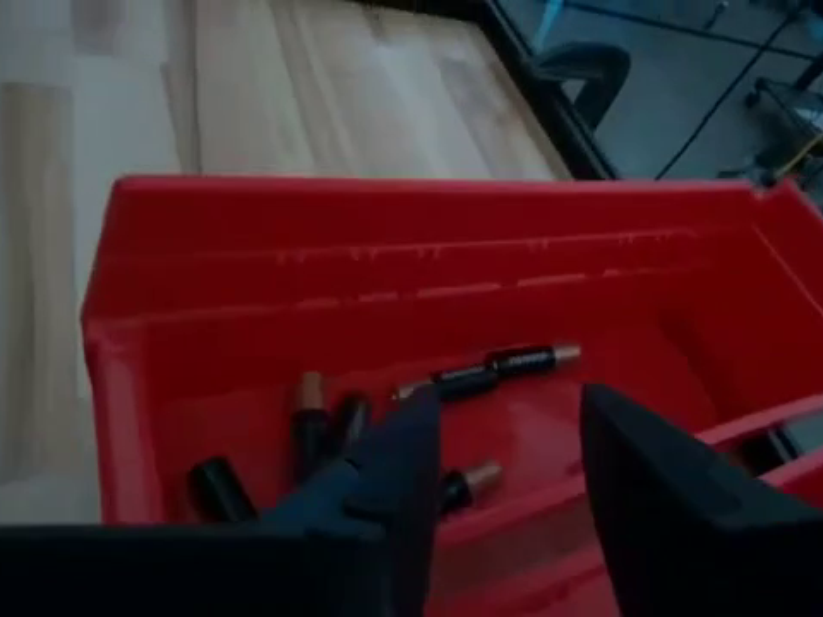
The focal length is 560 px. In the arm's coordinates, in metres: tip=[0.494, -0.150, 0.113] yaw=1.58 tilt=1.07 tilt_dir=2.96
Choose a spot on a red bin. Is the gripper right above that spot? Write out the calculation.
Red bin: at (405, 223)
Where the gripper would land: (368, 561)
Offset right in the picture ≈ -0.013 m, after correcting for the viewing angle (in raw pixels, the point is right of the landing spot)
Offset up in the picture ≈ 0.083 m
Picture right, in the arm's axes = (cos(yaw), sin(yaw)) = (cos(1.58), sin(1.58)) = (-0.009, 1.000)
Picture up, in the arm's axes = (-sin(yaw), cos(yaw)) = (-1.000, -0.009)
Move = offset right · picture right + offset up · picture up = -0.013 · (-0.009, 1.000) + 0.083 · (-1.000, -0.009) = (-0.083, -0.014) m
Goal = tip + move = (0.494, -0.150) + (-0.083, -0.014) = (0.411, -0.164) m
Length of the move = √((-0.083)² + (-0.014)²) = 0.084 m
Lined up (within 0.02 m)? 0.084 ≥ 0.02, so no
